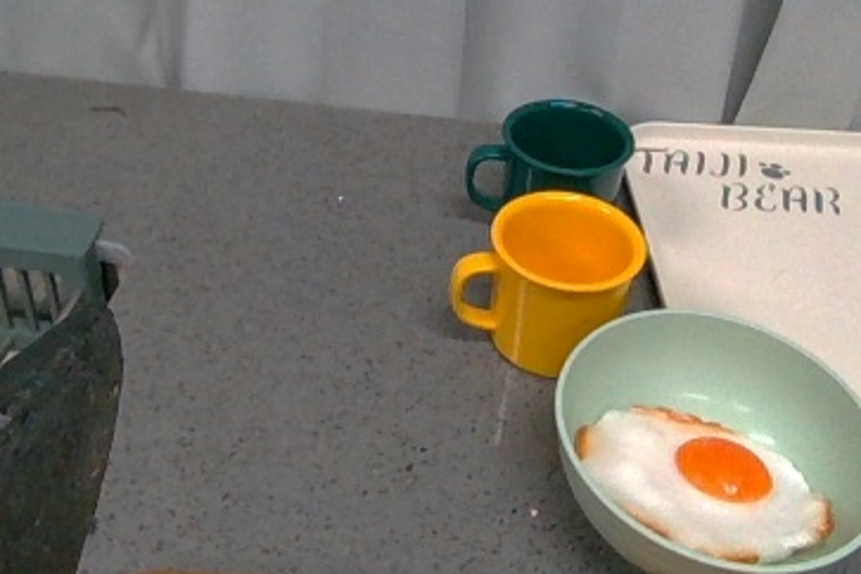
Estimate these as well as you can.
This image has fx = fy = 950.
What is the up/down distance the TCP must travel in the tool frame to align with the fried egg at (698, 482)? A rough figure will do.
249 mm down
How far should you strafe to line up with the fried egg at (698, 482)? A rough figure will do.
107 mm to the right
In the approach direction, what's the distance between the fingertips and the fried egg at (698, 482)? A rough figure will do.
198 mm
